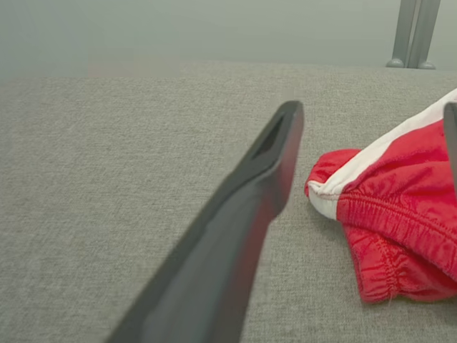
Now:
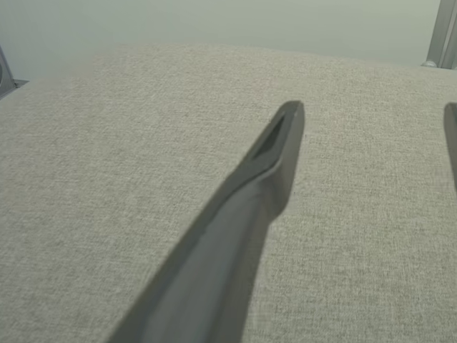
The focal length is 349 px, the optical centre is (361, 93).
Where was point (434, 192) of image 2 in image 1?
hidden
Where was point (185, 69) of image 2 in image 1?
[113, 92]
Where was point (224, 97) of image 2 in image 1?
[156, 122]
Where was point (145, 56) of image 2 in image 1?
[67, 79]
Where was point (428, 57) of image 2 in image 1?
[394, 54]
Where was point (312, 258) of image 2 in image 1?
[254, 319]
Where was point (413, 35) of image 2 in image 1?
[376, 33]
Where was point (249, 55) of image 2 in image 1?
[191, 69]
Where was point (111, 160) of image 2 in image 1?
[13, 214]
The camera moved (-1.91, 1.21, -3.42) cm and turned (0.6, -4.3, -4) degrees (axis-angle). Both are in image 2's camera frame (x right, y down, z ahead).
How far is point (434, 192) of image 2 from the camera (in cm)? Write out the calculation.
Same point in image 1: hidden, so can't triangulate
Estimated depth: about 26.2 cm
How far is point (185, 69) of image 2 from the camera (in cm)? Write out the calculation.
Same point in image 1: (113, 92)
Lens distortion: too large to triangulate
Estimated depth: about 37.9 cm
